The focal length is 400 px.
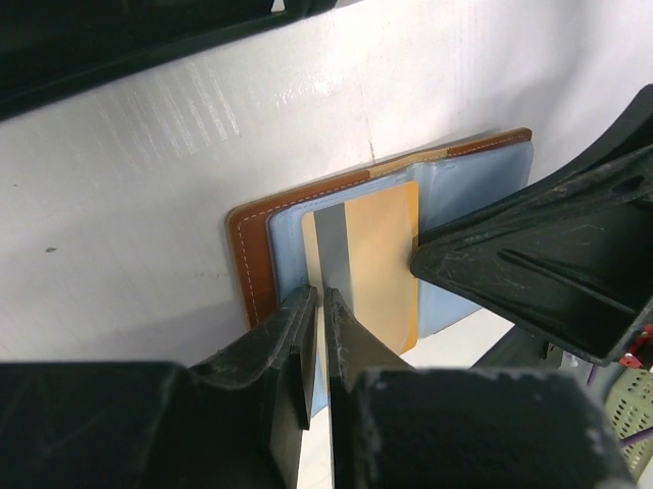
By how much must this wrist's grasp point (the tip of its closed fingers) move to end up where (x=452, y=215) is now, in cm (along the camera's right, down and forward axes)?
(6.1, -3.1, 3.5)

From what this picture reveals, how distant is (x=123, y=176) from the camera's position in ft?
0.342

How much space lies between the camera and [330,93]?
0.436 ft

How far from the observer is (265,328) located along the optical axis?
98mm

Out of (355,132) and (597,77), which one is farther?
(597,77)

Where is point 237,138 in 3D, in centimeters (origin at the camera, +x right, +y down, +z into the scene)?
(-2.8, -3.3, 11.9)

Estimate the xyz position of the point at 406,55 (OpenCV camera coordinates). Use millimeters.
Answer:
(28, -71, 146)

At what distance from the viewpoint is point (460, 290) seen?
16.6 cm

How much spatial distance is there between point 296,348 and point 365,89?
0.094 m

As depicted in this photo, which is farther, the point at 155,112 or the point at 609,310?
the point at 609,310

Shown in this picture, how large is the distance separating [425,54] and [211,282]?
116 mm

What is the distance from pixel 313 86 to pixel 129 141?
0.059 m

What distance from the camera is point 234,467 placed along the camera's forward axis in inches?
2.17

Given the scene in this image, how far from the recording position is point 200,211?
0.396ft

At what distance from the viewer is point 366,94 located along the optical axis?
142mm

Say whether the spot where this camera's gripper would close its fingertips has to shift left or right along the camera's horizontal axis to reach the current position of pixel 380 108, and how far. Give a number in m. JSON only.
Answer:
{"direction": "right", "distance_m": 0.023}

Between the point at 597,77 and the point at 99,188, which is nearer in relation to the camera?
the point at 99,188

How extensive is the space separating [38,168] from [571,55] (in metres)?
0.248

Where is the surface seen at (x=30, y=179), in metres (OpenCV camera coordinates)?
(-0.070, -0.016, 0.092)

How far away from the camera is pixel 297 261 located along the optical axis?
0.470ft

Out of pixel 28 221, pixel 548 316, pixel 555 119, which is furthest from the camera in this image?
pixel 555 119

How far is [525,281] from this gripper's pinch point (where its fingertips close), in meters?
0.083

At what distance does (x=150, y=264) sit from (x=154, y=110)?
4.4 cm

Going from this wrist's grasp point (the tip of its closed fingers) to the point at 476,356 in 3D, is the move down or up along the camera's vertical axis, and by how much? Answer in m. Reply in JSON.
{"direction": "down", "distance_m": 0.061}

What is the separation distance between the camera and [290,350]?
0.091 m

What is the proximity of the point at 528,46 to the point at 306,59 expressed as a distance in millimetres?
125

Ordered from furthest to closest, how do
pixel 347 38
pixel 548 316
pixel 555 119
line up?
pixel 555 119 > pixel 548 316 > pixel 347 38
